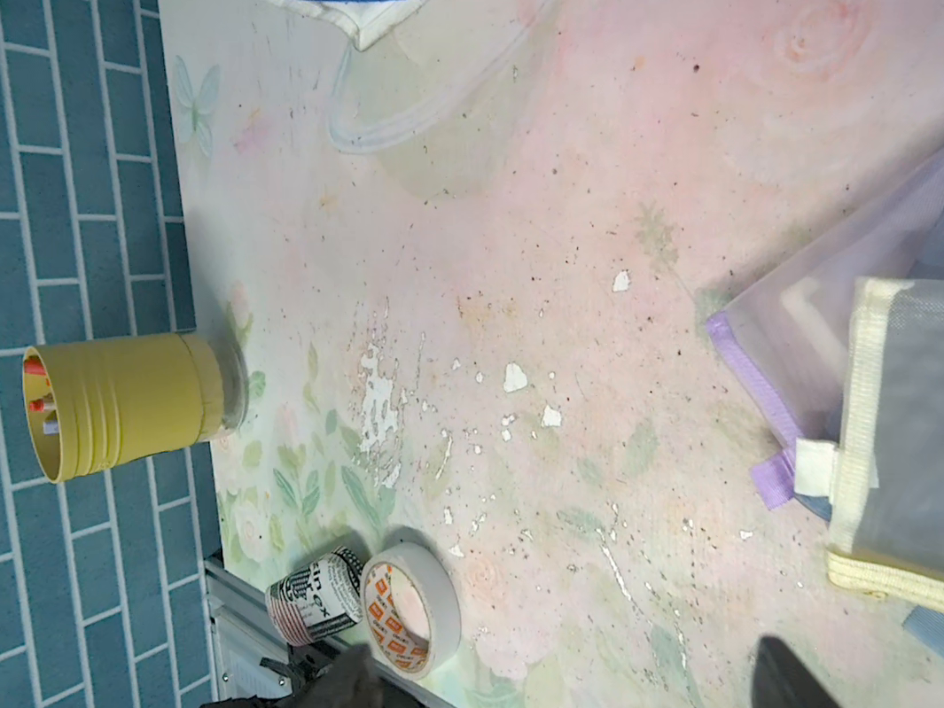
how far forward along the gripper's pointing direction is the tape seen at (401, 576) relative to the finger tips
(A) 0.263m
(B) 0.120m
A
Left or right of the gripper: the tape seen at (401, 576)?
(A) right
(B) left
B
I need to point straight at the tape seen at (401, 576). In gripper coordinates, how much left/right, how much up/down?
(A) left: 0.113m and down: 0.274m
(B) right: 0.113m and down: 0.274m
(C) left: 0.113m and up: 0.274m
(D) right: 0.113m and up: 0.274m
A
